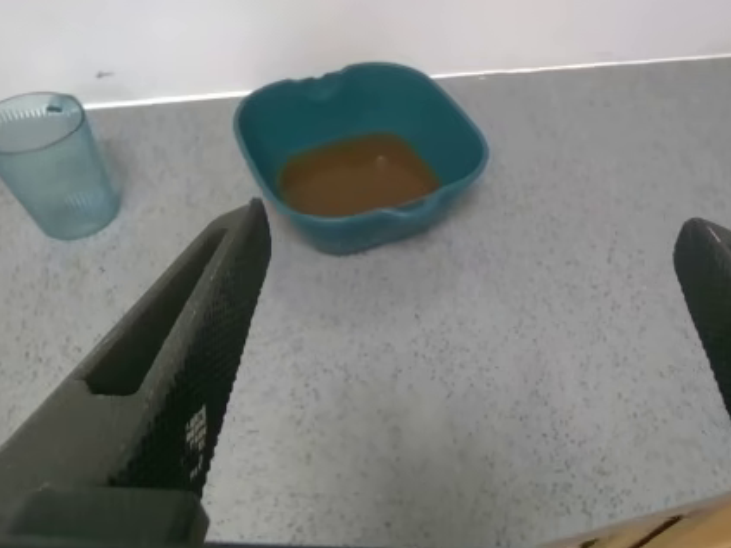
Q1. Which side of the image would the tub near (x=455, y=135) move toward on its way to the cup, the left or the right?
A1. Left

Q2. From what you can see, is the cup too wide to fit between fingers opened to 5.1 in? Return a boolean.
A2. False

